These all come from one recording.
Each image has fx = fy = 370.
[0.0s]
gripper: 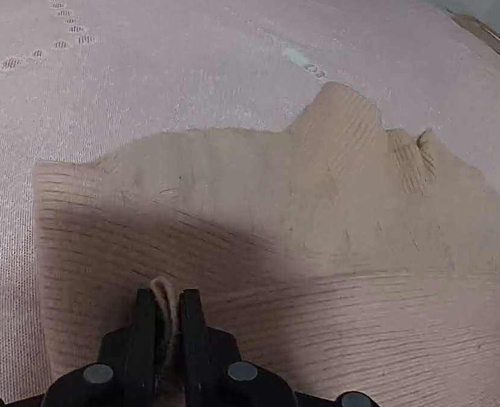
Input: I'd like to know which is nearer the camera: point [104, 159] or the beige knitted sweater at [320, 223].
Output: point [104, 159]
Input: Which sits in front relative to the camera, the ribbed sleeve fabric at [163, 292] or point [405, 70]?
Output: the ribbed sleeve fabric at [163, 292]
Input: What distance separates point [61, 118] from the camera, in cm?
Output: ~19.6 cm
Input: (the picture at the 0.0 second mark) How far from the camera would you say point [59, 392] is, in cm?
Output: ~6.2 cm
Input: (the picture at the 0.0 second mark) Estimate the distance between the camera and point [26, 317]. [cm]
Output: ~11.6 cm
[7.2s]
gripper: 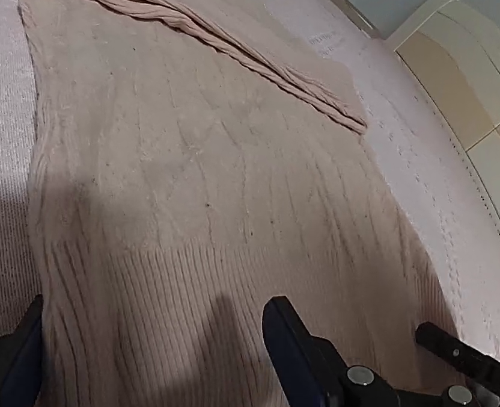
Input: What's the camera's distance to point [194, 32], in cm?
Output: ~26.9 cm
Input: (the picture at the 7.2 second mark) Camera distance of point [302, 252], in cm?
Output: ~20.4 cm
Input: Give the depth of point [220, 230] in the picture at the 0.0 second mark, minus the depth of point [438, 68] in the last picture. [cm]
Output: -147.1 cm
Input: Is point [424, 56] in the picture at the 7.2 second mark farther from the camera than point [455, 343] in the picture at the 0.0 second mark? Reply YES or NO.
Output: YES
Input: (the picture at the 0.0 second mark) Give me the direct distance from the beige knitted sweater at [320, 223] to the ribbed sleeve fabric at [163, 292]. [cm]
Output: ~8.9 cm
